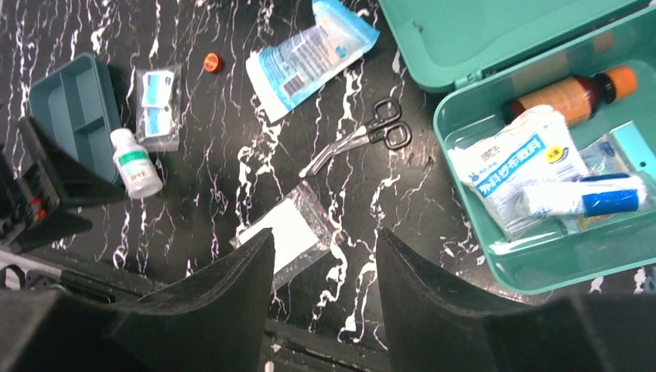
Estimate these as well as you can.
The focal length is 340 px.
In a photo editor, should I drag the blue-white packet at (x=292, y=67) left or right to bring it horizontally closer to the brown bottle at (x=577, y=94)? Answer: right
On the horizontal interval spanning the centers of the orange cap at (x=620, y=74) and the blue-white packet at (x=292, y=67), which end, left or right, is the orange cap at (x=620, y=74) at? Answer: right
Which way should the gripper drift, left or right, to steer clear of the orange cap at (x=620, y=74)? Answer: left
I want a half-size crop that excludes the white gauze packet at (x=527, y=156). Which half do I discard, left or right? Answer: right
